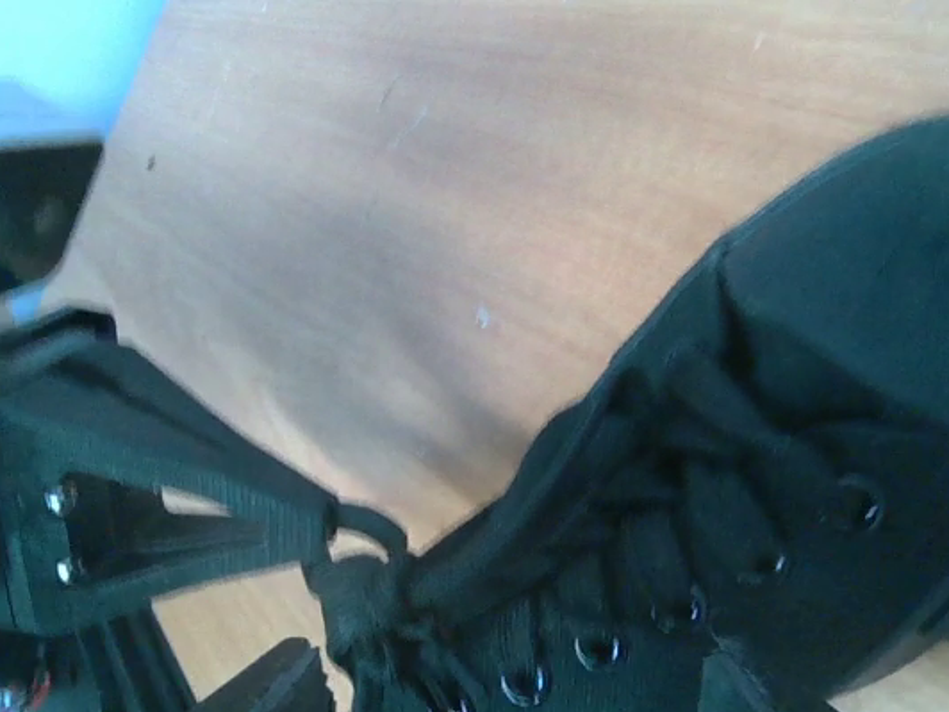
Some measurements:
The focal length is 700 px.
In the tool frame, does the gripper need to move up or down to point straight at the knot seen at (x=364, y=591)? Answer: down
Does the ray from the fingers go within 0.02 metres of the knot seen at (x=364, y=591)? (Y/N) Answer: N
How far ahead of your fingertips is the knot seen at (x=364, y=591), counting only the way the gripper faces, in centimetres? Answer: roughly 4.8 centimetres
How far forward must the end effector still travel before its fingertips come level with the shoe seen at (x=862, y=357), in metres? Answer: roughly 0.038 metres
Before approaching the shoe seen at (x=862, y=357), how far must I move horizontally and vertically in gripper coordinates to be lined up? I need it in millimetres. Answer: right 57 millimetres, up 32 millimetres
